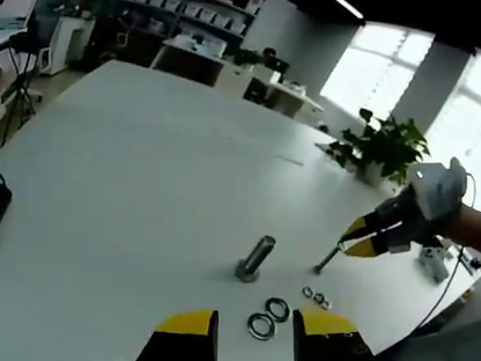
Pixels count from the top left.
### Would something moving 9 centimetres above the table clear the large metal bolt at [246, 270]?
yes

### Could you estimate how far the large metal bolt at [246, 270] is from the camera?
30.3 centimetres

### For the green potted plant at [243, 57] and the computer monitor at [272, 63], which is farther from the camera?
the computer monitor

